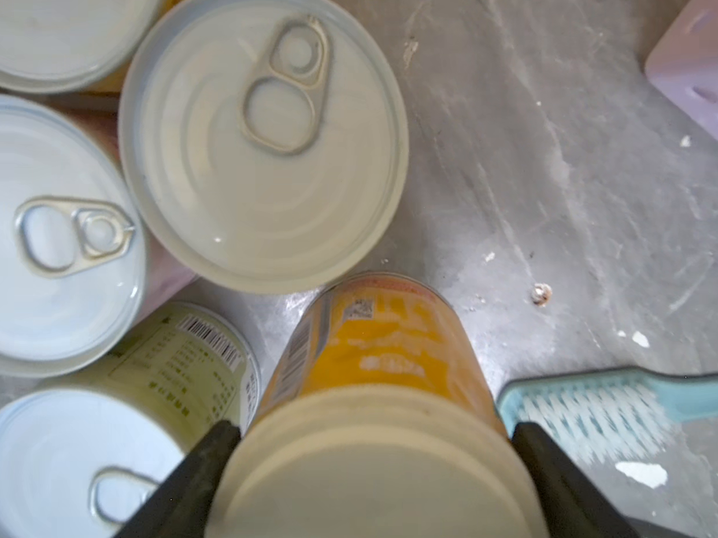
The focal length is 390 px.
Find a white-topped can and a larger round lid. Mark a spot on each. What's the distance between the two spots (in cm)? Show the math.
White-topped can: at (9, 236), depth ≈ 10.8 cm
Larger round lid: at (263, 125), depth ≈ 10.1 cm
Difference in the image plane ≈ 7.8 cm
Depth difference = 10.8 - 10.1 = 0.7 cm
Straight-line distance = √(difference in the image plane² + depth difference²) = √(7.8² + 0.7²) = 7.8 cm
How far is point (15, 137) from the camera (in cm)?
10.2
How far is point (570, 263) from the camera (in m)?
0.169
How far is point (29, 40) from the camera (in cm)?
9.8
